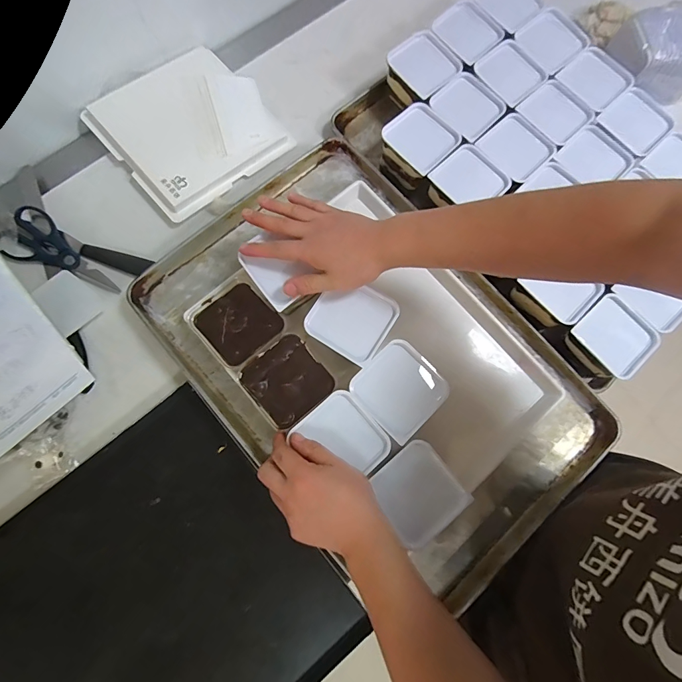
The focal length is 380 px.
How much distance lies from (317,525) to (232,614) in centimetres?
21.7

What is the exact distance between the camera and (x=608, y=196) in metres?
0.302

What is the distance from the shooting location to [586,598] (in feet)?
0.934

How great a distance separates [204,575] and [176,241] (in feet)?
1.538

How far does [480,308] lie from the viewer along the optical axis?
0.544m

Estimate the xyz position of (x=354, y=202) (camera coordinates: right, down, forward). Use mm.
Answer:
(21, -214, 583)

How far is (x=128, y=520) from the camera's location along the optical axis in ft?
1.602

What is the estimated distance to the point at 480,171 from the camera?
0.563 meters

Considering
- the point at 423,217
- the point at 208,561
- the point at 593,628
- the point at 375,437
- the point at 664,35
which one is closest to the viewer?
the point at 593,628

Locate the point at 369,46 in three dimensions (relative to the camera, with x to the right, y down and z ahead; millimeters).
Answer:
(52, -526, 674)

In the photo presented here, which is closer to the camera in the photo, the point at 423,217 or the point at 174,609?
the point at 423,217

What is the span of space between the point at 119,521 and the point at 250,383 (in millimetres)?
260

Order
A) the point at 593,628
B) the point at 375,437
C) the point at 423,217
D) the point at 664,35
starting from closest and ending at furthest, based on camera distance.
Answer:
the point at 593,628
the point at 423,217
the point at 375,437
the point at 664,35

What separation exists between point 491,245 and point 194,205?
1.447 feet

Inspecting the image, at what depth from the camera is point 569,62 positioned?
0.626 meters

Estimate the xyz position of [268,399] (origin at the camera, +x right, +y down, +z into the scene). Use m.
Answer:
(-0.086, 0.069, 0.445)

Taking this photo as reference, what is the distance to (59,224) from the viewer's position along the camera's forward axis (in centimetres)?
56.2

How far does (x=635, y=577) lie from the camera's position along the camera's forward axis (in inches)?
10.73

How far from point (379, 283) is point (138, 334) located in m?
0.358

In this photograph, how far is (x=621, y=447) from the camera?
590 mm

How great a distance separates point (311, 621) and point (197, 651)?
0.143 m

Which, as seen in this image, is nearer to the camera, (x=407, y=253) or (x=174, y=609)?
(x=407, y=253)

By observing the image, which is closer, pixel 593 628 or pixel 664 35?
pixel 593 628
